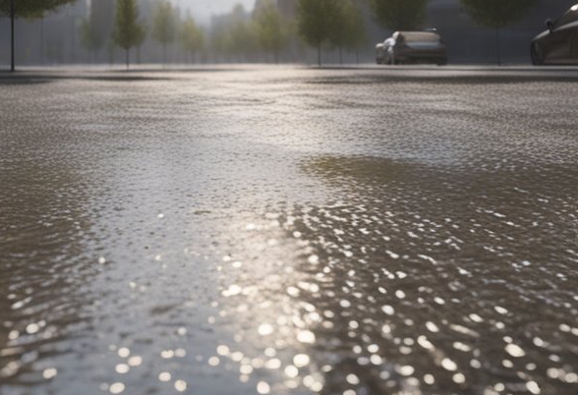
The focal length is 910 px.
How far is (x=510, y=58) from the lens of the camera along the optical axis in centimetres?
5484

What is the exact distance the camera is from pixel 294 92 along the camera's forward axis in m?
12.2

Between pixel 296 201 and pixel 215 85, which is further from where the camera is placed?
pixel 215 85

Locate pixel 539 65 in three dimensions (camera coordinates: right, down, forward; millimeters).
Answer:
(6616, -3537, 25204)

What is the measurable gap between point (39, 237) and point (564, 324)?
138cm

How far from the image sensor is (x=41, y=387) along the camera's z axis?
1.16m

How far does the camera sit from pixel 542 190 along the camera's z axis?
3.52 m

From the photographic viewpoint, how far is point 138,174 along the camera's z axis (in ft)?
12.5

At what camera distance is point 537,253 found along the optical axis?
7.51 feet

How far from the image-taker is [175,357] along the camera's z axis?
1322 millimetres

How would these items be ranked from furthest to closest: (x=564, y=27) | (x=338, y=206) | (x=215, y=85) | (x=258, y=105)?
1. (x=564, y=27)
2. (x=215, y=85)
3. (x=258, y=105)
4. (x=338, y=206)

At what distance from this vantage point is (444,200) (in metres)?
3.21

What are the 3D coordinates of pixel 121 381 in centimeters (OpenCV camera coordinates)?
(-22, 25, 120)

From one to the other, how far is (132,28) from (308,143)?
151 ft

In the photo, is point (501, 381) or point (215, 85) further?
point (215, 85)

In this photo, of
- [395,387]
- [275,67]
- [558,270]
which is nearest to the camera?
[395,387]

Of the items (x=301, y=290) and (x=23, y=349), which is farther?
(x=301, y=290)

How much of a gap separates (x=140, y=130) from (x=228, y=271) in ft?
14.4

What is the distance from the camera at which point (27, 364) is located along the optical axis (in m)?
1.27

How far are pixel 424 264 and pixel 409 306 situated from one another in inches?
16.2

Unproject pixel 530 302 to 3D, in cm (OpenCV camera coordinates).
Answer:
(45, 20, 178)

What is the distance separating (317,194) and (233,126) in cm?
339

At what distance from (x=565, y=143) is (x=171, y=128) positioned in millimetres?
2594
